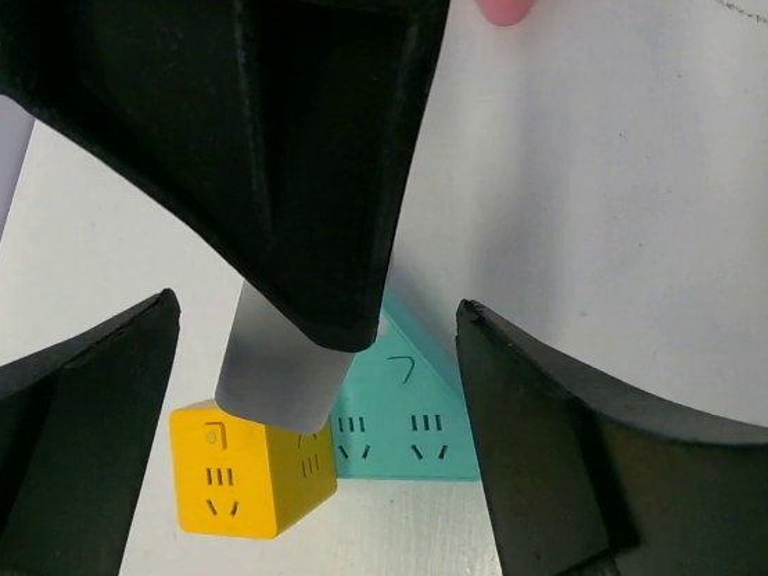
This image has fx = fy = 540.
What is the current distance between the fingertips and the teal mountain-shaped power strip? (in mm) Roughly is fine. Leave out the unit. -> 150
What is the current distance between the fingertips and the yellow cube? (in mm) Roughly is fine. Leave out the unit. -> 136
